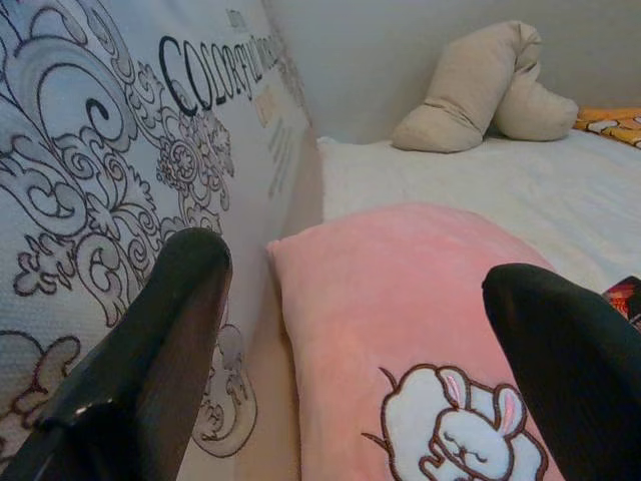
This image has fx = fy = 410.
camera-to-surface at column 436, row 120 distance	101.5 cm
camera distance difference the surface at column 186, row 119 vs the surface at column 78, row 70	11.0 cm
the surface at column 423, row 451 depth estimate	19.3 cm
the surface at column 300, row 109 camera range	98.6 cm
the surface at column 565, row 259 depth from viewpoint	55.3 cm
